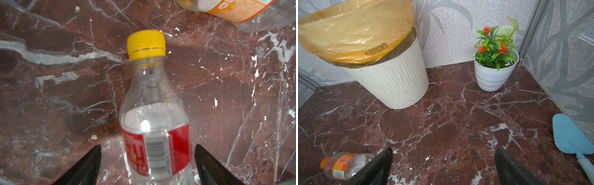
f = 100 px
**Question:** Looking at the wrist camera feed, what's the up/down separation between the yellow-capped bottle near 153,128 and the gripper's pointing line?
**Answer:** up 38 millimeters

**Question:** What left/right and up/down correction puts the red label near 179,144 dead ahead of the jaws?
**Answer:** right 22 millimeters, up 27 millimeters

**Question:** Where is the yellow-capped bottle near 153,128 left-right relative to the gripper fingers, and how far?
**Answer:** right 5 millimeters

